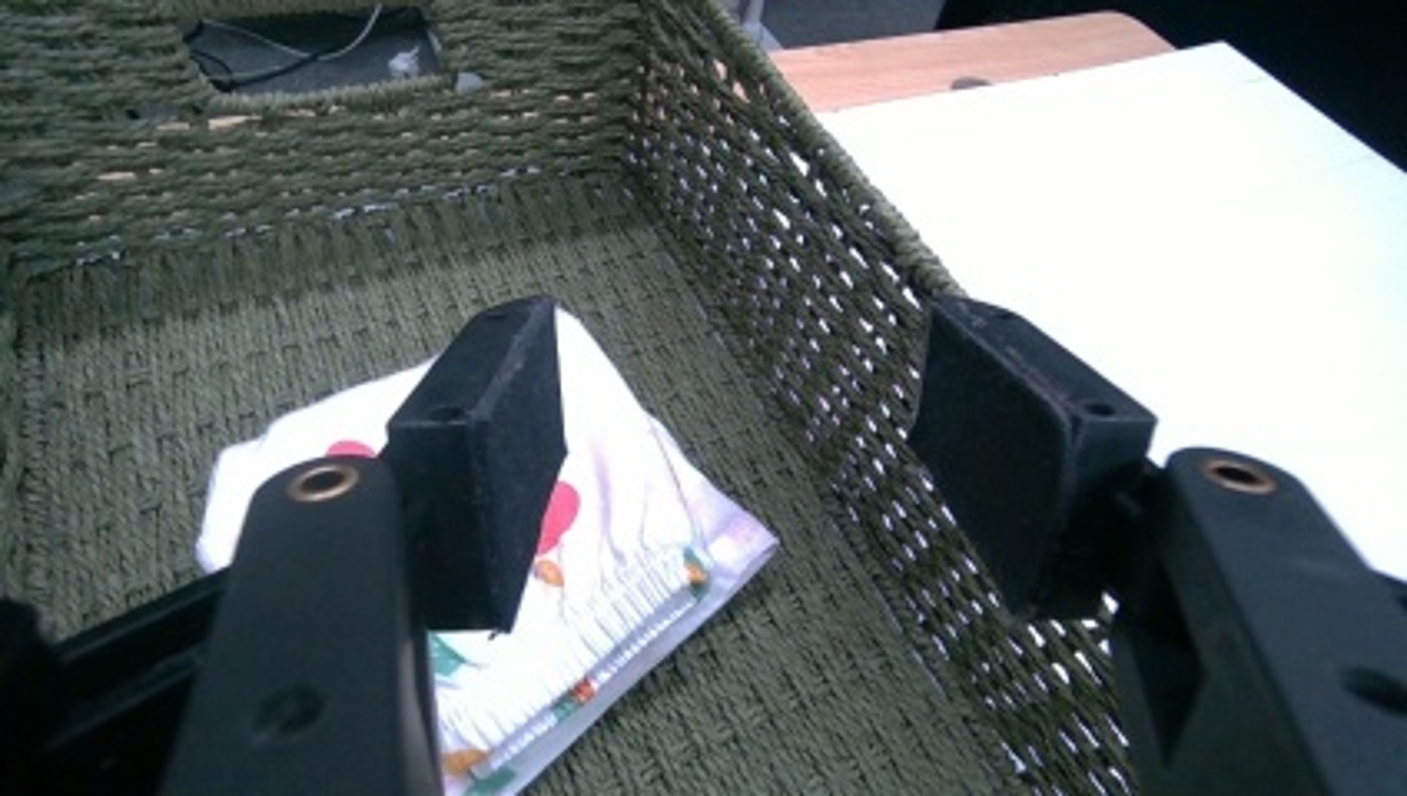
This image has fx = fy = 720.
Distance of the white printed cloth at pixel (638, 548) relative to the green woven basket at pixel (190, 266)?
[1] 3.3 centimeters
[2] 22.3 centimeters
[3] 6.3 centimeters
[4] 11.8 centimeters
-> [2] 22.3 centimeters
